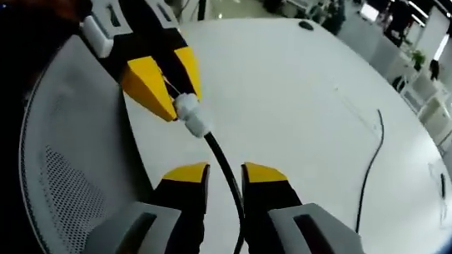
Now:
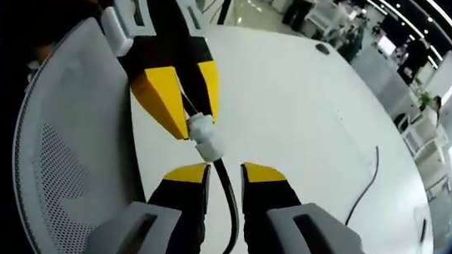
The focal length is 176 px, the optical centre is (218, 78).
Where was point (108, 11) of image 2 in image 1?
[88, 19]
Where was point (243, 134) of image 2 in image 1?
[241, 120]
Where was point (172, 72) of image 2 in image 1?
[152, 61]
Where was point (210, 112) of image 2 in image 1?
[193, 91]
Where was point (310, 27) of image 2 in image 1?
[290, 9]
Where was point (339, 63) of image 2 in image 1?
[325, 37]
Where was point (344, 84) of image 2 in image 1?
[333, 55]
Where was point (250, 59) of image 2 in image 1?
[235, 48]
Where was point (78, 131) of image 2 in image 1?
[80, 145]
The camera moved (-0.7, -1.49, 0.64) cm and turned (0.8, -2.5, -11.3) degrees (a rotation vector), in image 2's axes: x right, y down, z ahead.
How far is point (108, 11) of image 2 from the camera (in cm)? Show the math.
Same point in image 1: (88, 19)
Lens distortion: too large to triangulate
Estimated depth ~ 9.3 cm
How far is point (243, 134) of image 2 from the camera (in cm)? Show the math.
Same point in image 1: (241, 120)
Lens distortion: small
With the camera's turn undone = (241, 120) rotated by (-0.8, 2.5, 11.3) degrees = (240, 127)
Parallax in y = 127 - 134 = -7 px, too small to triangulate
Estimated depth ~ 34.5 cm
